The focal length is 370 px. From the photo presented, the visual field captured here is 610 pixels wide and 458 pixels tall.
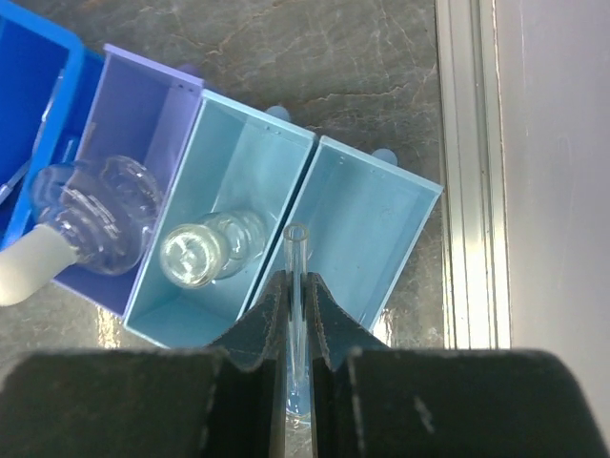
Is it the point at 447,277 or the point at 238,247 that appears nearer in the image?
the point at 238,247

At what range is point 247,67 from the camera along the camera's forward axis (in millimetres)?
297

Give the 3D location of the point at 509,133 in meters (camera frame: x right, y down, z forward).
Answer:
(0.141, -0.066, 0.253)

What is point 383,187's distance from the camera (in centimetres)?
28.0

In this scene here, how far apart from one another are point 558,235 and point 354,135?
0.151 m

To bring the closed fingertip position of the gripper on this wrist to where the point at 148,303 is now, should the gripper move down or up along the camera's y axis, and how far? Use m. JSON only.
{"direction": "down", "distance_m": 0.032}

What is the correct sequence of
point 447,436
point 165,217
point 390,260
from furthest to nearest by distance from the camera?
point 390,260 > point 165,217 > point 447,436

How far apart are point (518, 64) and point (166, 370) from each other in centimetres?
27.3

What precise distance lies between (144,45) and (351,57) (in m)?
0.175

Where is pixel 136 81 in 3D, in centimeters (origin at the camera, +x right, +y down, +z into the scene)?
(-12.1, -10.8, 27.0)

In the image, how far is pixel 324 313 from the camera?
3.91 inches

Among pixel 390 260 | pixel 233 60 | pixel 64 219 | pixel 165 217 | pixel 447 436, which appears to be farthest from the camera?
pixel 233 60

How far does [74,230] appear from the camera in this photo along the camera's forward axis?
21.1cm

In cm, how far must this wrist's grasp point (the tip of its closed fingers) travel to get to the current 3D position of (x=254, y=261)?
15.8

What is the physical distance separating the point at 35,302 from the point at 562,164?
43.8 centimetres

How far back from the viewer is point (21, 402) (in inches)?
1.23

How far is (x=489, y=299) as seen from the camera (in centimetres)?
27.9

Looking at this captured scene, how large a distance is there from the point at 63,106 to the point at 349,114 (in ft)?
0.641

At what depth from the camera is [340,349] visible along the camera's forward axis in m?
0.077

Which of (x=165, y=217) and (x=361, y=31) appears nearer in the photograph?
(x=165, y=217)

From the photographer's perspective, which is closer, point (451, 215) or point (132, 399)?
point (132, 399)

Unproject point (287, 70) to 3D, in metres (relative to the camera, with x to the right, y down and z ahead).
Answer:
(-0.012, -0.125, 0.291)

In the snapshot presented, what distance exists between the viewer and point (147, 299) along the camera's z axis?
0.858ft

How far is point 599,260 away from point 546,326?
0.072 meters

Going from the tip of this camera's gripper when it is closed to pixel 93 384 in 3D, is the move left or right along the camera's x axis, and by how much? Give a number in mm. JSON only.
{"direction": "left", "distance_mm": 16}

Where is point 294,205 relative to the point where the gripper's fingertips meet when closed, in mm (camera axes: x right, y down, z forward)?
(-4, -35, 75)

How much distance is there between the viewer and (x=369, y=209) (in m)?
0.284
